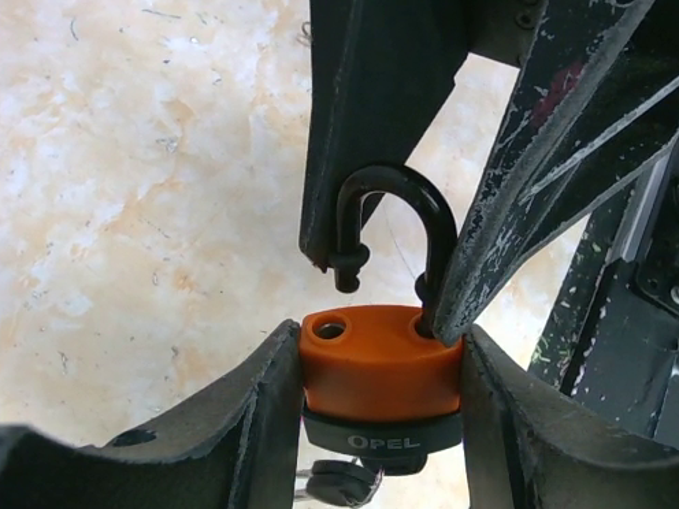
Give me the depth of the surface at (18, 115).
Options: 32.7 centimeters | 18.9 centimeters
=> 32.7 centimeters
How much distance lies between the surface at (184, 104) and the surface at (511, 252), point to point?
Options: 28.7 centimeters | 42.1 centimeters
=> 28.7 centimeters
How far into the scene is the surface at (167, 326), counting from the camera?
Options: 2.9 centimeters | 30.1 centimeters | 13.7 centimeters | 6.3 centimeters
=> 30.1 centimeters
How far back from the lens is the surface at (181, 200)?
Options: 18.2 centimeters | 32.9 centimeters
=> 32.9 centimeters
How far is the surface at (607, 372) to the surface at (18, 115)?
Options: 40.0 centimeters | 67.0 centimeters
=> 40.0 centimeters
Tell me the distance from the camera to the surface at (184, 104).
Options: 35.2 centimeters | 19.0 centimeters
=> 35.2 centimeters
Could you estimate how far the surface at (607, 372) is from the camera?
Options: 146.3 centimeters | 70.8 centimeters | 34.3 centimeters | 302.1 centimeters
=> 34.3 centimeters
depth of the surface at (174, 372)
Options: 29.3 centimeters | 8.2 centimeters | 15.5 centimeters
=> 29.3 centimeters
